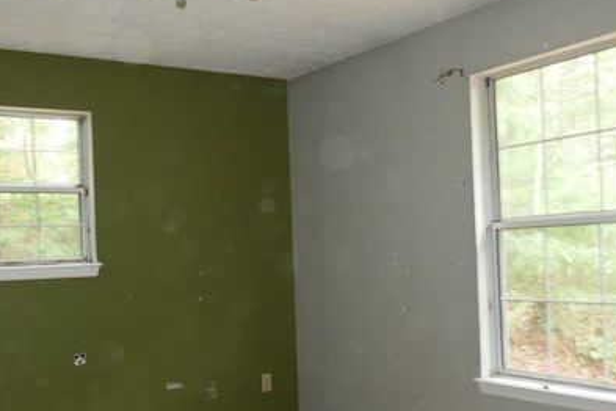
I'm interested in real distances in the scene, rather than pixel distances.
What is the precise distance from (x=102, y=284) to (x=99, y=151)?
821 mm

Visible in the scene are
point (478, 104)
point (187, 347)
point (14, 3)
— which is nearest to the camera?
point (14, 3)

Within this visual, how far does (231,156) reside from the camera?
15.5 ft

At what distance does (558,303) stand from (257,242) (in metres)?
2.10

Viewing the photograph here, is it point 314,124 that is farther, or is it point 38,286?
point 314,124

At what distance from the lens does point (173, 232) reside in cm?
443

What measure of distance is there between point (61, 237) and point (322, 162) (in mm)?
1782

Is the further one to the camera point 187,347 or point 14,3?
point 187,347

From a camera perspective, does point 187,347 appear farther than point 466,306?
Yes

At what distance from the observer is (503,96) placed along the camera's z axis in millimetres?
3695

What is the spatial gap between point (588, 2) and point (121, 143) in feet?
8.70

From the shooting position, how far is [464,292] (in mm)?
3737

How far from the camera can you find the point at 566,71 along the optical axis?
3403 millimetres

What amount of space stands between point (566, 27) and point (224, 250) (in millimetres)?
2450

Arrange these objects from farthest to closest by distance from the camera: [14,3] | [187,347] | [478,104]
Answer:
[187,347], [478,104], [14,3]

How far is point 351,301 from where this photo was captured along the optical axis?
14.6ft

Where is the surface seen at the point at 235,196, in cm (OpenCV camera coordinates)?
(-50, -6, 473)

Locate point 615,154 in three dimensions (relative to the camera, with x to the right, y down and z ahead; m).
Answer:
(1.34, -0.22, 3.20)

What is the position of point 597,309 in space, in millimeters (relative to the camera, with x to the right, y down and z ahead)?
(1293, 472, 3228)

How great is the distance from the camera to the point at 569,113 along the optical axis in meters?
3.38

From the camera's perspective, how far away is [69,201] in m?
4.09

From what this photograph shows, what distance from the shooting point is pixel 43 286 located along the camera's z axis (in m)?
3.90

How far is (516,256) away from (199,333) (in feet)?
6.73
